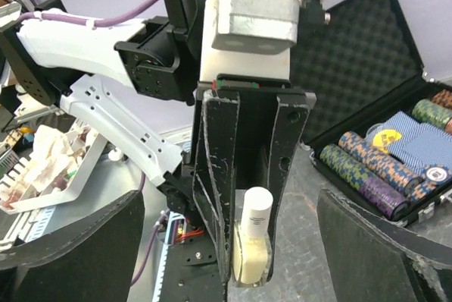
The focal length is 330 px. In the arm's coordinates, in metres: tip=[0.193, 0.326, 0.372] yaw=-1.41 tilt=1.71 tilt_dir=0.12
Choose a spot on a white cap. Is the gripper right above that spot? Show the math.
White cap: pixel (257, 204)
Spot straight below the gripper: (266, 267)
Error right in the image: about 0.006 m, after correcting for the viewing angle (in raw pixels, the point is left of the landing spot)
Error up in the image: about 0.016 m
Image right, in the arm's axes = (cos(yaw), sin(yaw)) = (cos(-1.41), sin(-1.41)) = (0.160, -0.987)
Image up, in the arm's axes = (-sin(yaw), cos(yaw)) = (0.987, 0.160)
Move = error right * image right + error up * image up = 0.006 * (0.160, -0.987) + 0.016 * (0.987, 0.160) = (0.017, -0.003) m
Goal = tip + move = (0.193, 0.326) + (0.017, -0.003) = (0.210, 0.323) m
Distance to move = sqrt(0.017^2 + (-0.003)^2) = 0.017 m
Lined up (within 0.02 m)? 0.017 < 0.02, so yes
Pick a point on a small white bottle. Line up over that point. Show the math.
Small white bottle: pixel (250, 259)
Spot straight below the gripper: (266, 267)
Error right in the image: about -0.008 m
Error up in the image: about 0.004 m
Image right, in the arm's axes = (cos(yaw), sin(yaw)) = (cos(-1.41), sin(-1.41)) = (0.160, -0.987)
Image up, in the arm's axes = (-sin(yaw), cos(yaw)) = (0.987, 0.160)
Move = error right * image right + error up * image up = -0.008 * (0.160, -0.987) + 0.004 * (0.987, 0.160) = (0.003, 0.009) m
Goal = tip + move = (0.193, 0.326) + (0.003, 0.009) = (0.196, 0.335) m
Distance to move = sqrt(0.003^2 + 0.009^2) = 0.009 m
Lined up before moving (within 0.02 m)? 0.009 < 0.02, so yes
